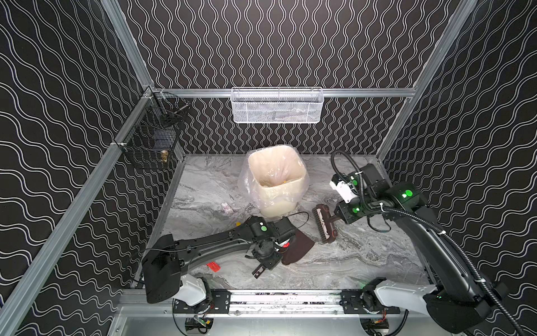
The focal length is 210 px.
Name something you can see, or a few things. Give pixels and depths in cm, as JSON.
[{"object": "cream trash bin", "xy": [278, 172], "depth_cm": 95.0}, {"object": "clear plastic bin liner", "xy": [275, 178], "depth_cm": 96.1}, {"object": "pink white scrap near bin", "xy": [227, 208], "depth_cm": 99.7}, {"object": "small brass bell", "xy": [164, 153], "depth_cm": 82.9}]
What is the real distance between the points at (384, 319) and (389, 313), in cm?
2.6
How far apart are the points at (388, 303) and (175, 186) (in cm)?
103.7
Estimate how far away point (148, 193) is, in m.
0.950
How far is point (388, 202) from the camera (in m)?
0.447
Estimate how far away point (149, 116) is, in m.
0.961
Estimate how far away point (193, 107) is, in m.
1.036
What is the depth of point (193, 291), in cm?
57.7
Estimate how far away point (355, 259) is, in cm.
86.0
